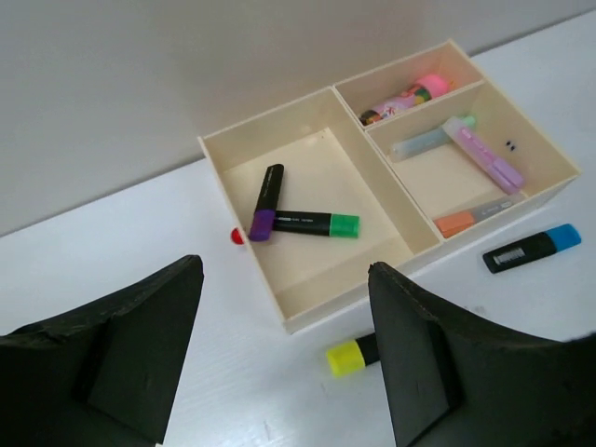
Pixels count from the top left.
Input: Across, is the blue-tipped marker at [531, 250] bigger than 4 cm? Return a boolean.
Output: False
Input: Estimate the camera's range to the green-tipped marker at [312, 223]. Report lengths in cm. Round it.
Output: Approx. 41 cm
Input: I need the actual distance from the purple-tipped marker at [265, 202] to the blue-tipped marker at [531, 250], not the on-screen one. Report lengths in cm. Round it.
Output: Approx. 29 cm
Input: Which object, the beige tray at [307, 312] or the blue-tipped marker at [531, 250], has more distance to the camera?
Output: The blue-tipped marker
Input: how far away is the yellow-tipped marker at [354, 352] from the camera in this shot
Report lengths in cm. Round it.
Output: Approx. 35 cm
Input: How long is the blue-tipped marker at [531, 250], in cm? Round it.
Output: Approx. 11 cm
